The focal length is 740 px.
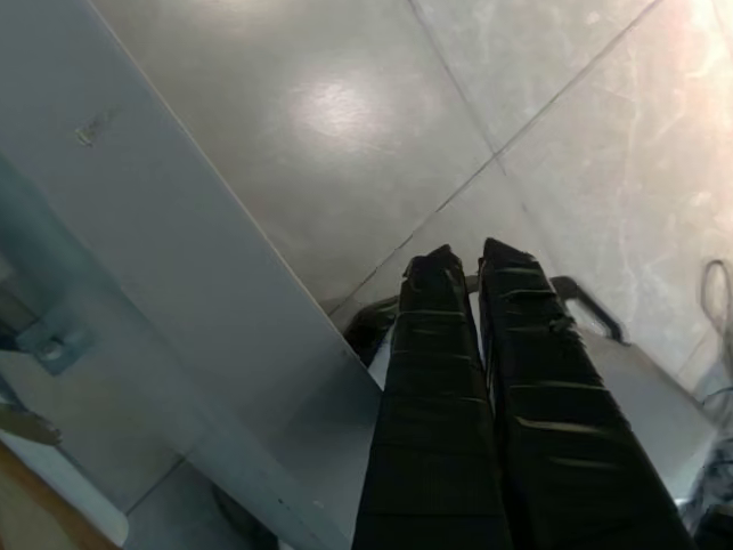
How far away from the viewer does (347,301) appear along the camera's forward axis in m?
1.014

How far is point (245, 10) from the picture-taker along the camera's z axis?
90.4 centimetres

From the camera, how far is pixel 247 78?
91.3cm

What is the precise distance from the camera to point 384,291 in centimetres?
104.9

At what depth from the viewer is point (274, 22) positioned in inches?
36.39

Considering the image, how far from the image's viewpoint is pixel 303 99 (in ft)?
3.127

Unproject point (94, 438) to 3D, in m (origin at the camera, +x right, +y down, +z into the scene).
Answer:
(-0.310, 0.187, 0.854)

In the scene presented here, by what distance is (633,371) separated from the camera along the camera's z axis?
0.857 m

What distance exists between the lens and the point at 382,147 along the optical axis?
1.021 metres

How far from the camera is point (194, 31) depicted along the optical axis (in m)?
0.874
